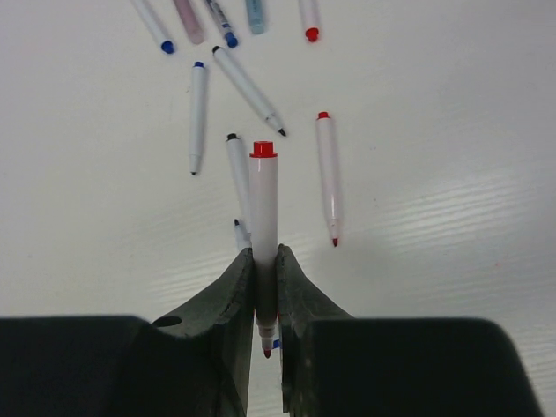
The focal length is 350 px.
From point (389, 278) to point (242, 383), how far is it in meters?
0.141

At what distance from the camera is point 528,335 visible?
191 millimetres

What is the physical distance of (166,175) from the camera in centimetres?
25.9

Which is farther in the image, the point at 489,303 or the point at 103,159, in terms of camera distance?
the point at 103,159

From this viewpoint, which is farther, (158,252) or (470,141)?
(158,252)

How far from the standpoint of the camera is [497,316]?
0.643 feet

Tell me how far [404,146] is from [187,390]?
0.203 metres

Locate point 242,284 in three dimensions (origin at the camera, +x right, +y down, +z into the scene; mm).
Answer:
(-10, 22, 102)

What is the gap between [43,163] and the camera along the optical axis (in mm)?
289

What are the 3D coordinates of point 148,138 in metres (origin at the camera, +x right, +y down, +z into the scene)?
(-0.099, -0.053, 0.267)

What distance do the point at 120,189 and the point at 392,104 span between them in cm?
20.7

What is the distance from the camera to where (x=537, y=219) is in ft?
0.646

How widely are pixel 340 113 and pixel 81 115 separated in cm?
21.1

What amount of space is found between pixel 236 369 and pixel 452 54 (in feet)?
0.749

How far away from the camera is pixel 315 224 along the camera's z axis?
0.228 m

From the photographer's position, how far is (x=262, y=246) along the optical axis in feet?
0.417

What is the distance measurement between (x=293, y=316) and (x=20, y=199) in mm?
308

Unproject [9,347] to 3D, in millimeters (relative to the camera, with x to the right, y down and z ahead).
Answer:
(-26, 13, 33)

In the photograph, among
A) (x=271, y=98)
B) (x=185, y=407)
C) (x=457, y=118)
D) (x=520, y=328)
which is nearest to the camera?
(x=185, y=407)

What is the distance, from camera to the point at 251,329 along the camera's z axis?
0.118 meters

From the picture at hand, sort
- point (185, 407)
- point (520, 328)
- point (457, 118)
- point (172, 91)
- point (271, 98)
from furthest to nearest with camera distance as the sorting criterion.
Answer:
point (172, 91), point (271, 98), point (457, 118), point (520, 328), point (185, 407)

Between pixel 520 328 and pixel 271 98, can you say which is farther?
pixel 271 98

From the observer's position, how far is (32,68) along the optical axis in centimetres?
30.6
